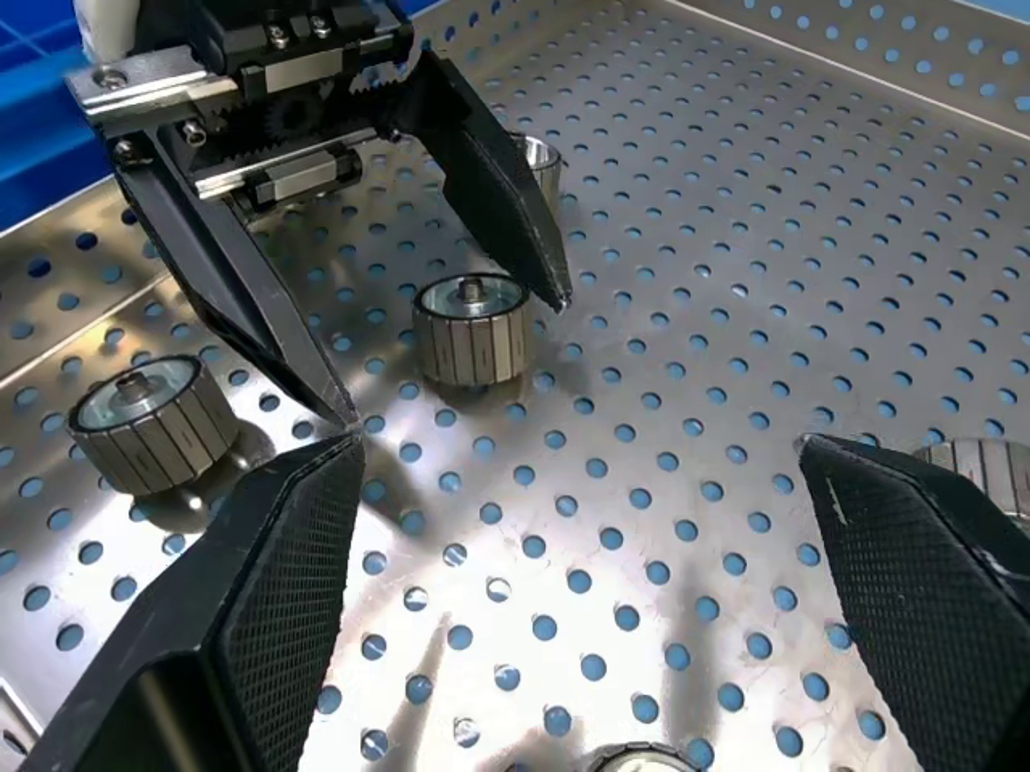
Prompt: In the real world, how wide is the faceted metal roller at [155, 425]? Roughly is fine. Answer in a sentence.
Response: The faceted metal roller at [155, 425] measures 34 millimetres across.

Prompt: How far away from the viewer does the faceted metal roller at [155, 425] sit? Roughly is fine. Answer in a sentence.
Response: The camera depth at the faceted metal roller at [155, 425] is 150 millimetres.

